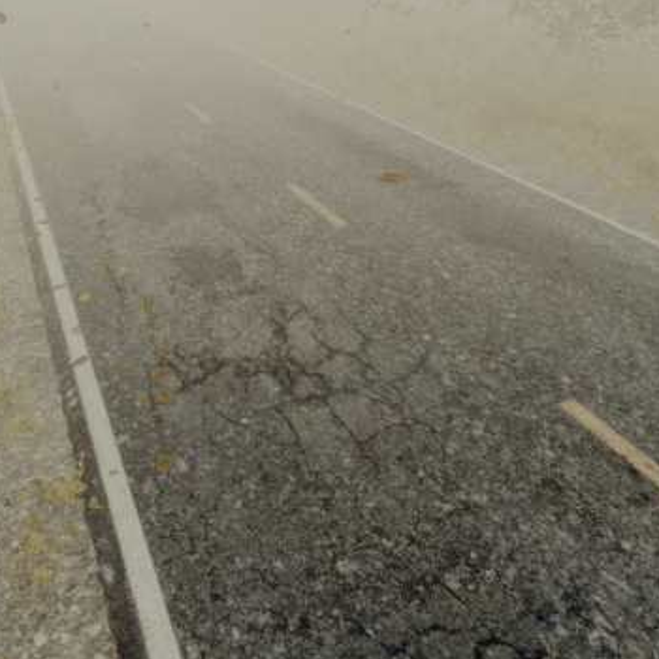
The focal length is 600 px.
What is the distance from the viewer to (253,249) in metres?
7.28

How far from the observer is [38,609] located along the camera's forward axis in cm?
392

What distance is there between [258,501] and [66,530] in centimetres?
137

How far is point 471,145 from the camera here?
11.7m

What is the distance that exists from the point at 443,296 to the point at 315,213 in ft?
7.59

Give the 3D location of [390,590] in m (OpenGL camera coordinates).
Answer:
(0.33, -1.54, -4.13)

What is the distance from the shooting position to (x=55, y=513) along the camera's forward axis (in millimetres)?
4416

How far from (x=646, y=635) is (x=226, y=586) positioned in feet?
7.87

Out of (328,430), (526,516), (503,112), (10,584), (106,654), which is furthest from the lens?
(503,112)

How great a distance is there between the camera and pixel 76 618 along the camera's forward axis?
3899 millimetres

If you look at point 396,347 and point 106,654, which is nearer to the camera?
point 106,654

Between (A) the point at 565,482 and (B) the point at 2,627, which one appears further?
(A) the point at 565,482

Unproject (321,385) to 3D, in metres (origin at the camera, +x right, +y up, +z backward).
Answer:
(-0.10, -0.45, -5.49)

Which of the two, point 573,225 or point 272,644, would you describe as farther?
point 573,225

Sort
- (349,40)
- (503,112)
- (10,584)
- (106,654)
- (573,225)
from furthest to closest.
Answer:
(349,40) → (503,112) → (573,225) → (10,584) → (106,654)

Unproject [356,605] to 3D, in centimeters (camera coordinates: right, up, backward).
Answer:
(12, -160, -403)

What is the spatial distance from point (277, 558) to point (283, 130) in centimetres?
863

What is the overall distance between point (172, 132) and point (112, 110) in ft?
7.00

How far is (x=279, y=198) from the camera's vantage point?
851cm

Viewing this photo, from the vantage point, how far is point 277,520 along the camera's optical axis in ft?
14.5

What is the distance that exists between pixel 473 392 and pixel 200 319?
2638mm

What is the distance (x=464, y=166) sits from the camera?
10266 millimetres

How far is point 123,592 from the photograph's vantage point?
3970 mm
